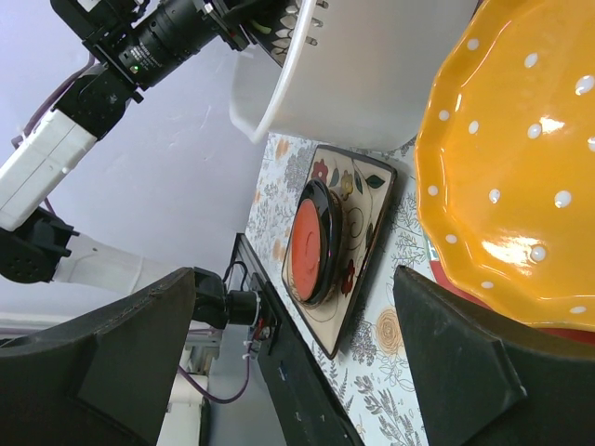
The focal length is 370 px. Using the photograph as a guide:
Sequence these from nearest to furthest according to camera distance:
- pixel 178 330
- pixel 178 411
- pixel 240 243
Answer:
1. pixel 178 330
2. pixel 240 243
3. pixel 178 411

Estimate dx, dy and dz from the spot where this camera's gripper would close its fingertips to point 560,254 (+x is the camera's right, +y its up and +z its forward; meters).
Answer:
(0.132, 0.006, 0.030)

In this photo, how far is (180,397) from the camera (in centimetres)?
101.7

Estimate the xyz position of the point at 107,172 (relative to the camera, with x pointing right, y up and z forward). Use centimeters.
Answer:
(-43.0, 12.3, 81.9)

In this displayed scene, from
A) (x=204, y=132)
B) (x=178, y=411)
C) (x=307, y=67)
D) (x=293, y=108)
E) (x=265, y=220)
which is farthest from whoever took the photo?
(x=178, y=411)

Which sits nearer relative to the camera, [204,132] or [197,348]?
[204,132]

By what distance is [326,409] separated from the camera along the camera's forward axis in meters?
0.41

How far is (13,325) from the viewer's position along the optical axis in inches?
34.57

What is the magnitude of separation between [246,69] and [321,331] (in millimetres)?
340

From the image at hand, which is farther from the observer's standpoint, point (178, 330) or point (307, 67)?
point (307, 67)

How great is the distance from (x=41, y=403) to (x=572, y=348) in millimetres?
95

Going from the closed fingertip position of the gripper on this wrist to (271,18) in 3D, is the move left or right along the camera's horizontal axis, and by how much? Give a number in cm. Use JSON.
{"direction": "left", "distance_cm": 2.5}

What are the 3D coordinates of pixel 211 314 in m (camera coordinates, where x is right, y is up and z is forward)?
(-0.145, -0.147, 0.614)

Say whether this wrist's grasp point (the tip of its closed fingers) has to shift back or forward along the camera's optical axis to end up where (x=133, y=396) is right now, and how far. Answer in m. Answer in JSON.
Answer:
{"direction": "back", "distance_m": 0.056}

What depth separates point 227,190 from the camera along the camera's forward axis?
90.9 cm

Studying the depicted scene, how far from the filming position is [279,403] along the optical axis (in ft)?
1.76

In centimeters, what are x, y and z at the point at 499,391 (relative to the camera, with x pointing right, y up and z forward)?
(4.0, -3.2, 7.1)

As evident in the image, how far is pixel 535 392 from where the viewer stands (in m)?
0.06

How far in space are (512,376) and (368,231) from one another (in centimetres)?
30.2

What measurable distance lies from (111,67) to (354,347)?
399 millimetres

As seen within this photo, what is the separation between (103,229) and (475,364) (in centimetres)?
92.5

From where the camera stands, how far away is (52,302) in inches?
35.82

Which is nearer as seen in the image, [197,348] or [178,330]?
[178,330]

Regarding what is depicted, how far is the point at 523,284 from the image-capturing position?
19.4 cm

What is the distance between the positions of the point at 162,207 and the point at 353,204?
608 mm

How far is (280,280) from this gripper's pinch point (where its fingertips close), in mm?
478

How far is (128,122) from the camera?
794mm
